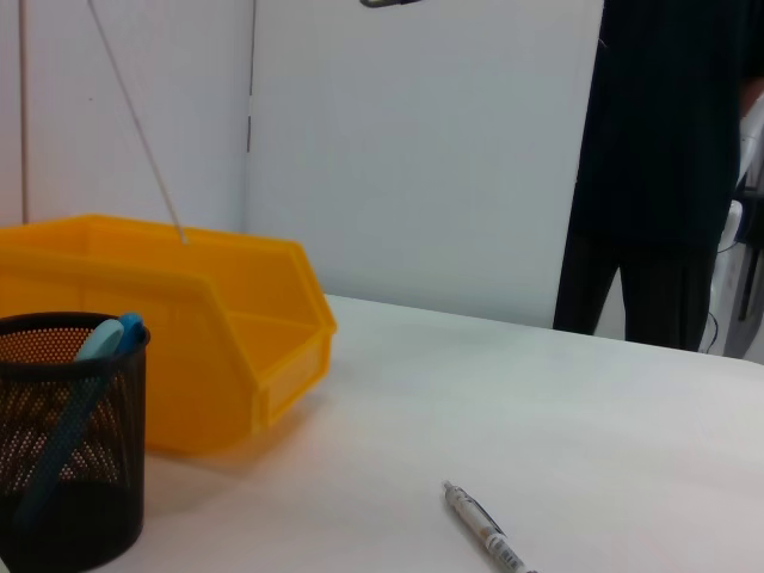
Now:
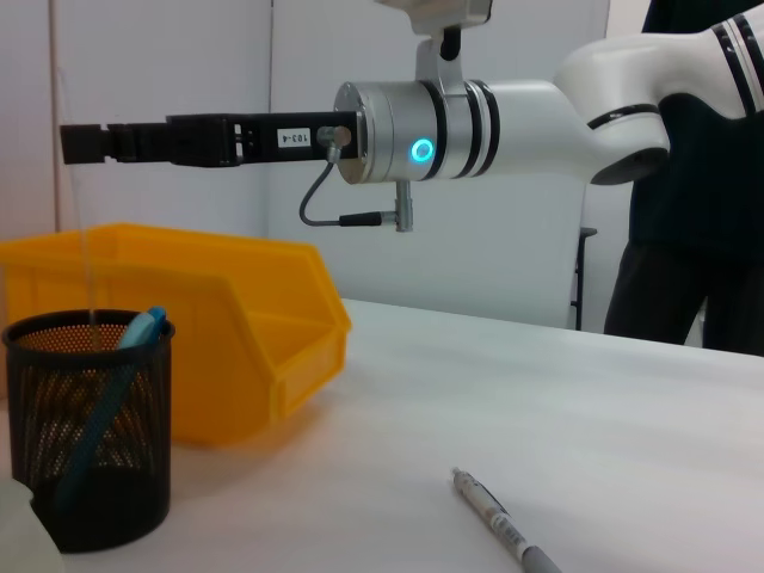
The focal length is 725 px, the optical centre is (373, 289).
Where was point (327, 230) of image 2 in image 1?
[309, 218]
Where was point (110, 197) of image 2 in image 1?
[83, 188]
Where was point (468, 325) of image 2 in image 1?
[455, 323]
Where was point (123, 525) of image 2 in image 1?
[92, 547]
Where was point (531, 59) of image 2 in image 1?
[523, 50]
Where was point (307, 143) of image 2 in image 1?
moved
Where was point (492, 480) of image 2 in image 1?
[485, 493]
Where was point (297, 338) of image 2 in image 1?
[280, 339]
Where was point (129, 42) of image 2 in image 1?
[104, 24]
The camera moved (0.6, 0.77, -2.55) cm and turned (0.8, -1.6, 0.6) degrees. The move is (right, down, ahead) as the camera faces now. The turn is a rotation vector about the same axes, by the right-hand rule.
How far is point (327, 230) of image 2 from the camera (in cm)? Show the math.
Match in image 1: (309, 218)
Lens distortion: small
Without the rotation = (309, 218) rotated by (-0.8, 1.6, -0.6) degrees = (329, 229)
Shift in x = 329 - 327 = 2 px, too small to triangulate
Depth by eye ≈ 95.1 cm
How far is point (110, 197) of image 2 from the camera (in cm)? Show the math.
Match in image 1: (83, 188)
Lens distortion: small
Without the rotation = (83, 188) rotated by (-0.8, 1.6, -0.6) degrees = (106, 202)
Shift in y = 202 - 197 = 5 px, too small to triangulate
Depth by eye ≈ 64.7 cm
